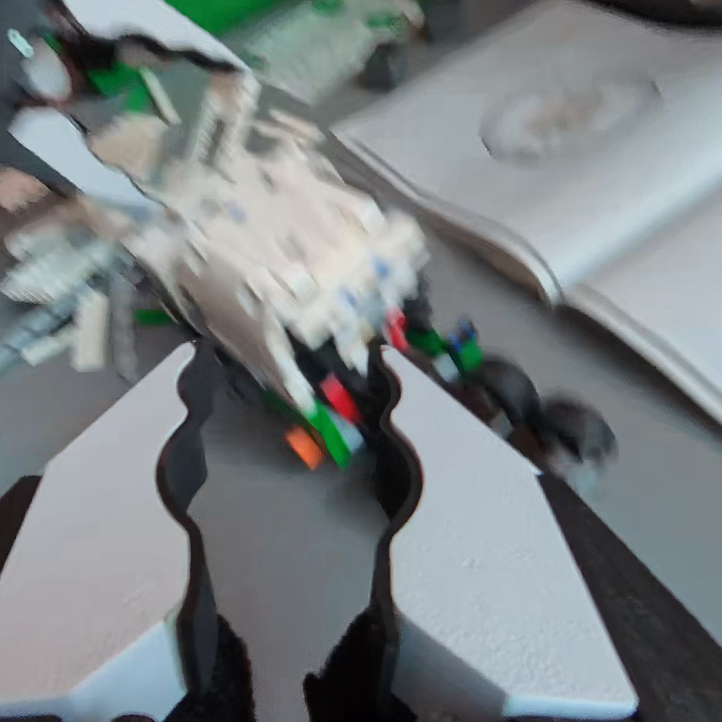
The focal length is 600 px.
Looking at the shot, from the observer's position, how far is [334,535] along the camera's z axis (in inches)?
9.36

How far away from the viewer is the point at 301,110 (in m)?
0.43

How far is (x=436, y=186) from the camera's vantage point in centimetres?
34.2

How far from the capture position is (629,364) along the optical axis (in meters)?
0.26

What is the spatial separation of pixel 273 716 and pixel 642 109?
330mm

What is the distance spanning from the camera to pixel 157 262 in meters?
0.24

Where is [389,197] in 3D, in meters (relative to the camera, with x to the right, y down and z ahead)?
(0.013, -0.091, 0.355)

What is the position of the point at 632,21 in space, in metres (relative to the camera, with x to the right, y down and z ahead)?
(0.156, -0.198, 0.394)

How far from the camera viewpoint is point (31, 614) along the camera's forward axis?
0.214 ft

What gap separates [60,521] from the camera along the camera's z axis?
7.9 cm

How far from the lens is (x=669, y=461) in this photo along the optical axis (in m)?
0.23

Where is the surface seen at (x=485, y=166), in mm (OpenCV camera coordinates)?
(64, -103, 341)

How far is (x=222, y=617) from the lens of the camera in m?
0.22
